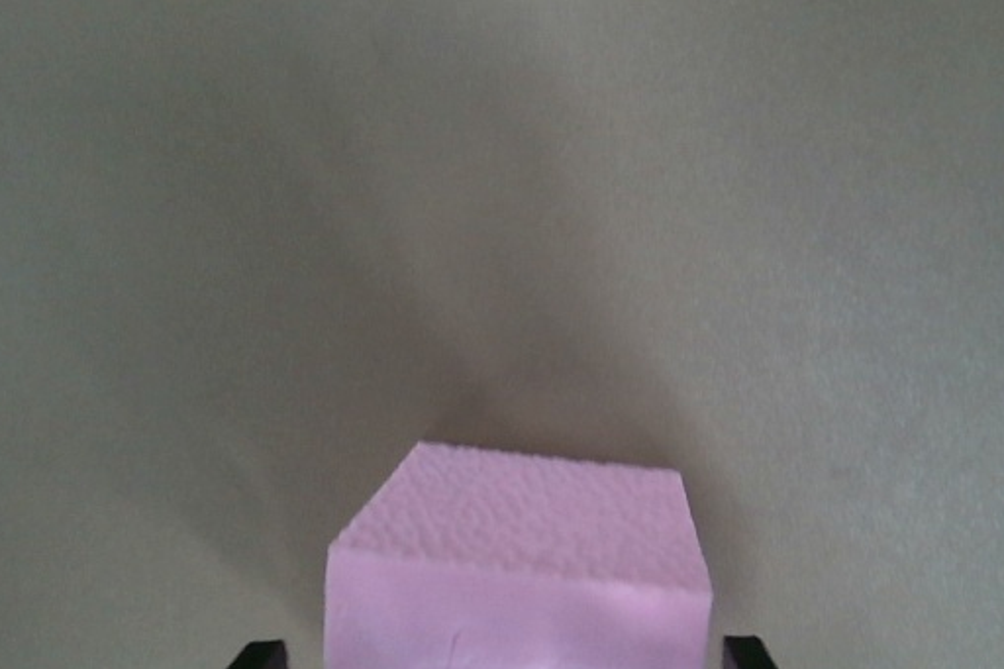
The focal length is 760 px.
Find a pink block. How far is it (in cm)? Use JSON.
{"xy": [518, 601], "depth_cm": 11.4}
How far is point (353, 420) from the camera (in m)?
0.17
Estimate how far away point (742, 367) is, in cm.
16.7
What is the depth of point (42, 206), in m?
0.17
